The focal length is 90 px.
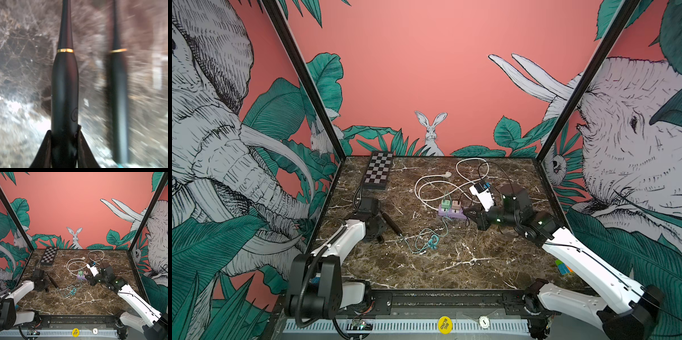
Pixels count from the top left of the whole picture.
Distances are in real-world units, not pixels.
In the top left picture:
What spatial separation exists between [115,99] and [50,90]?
0.08m

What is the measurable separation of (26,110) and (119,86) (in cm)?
11.1

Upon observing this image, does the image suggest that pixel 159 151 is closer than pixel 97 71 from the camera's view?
No

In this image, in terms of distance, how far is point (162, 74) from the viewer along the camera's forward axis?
0.16 meters

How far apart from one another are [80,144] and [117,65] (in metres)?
0.08

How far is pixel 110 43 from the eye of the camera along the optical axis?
4.87 inches

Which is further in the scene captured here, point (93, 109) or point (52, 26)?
point (93, 109)

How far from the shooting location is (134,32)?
0.435 feet

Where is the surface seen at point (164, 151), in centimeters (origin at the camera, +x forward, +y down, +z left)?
(19.3, 10.5, -13.1)

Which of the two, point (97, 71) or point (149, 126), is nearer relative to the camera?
point (97, 71)

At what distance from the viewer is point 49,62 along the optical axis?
102 millimetres

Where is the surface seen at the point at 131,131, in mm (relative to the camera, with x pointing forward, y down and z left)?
(161, 66, -68)

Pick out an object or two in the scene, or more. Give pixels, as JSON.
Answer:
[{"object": "black electric toothbrush", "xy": [65, 87]}]

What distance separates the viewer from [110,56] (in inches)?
4.98

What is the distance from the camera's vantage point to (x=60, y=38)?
73 mm

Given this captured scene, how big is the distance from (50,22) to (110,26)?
0.231 ft

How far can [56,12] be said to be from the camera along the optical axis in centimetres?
9.6

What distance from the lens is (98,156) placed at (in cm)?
14.8
